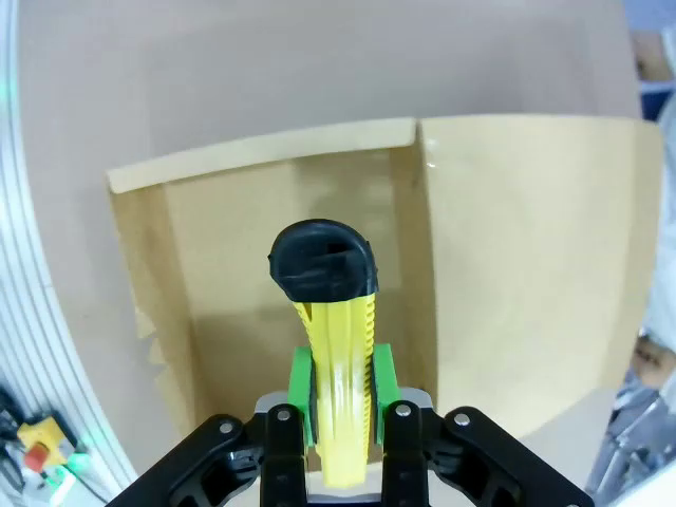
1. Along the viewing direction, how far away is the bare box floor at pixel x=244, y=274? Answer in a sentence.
The z-distance from the camera to the bare box floor at pixel x=244, y=274 is 11.7 in.
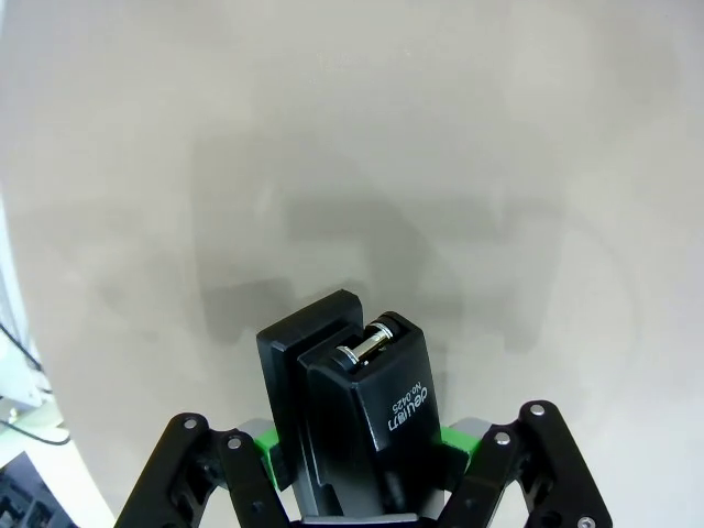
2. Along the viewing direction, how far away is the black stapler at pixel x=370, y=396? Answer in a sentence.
The z-distance from the camera to the black stapler at pixel x=370, y=396 is 3.5 in.
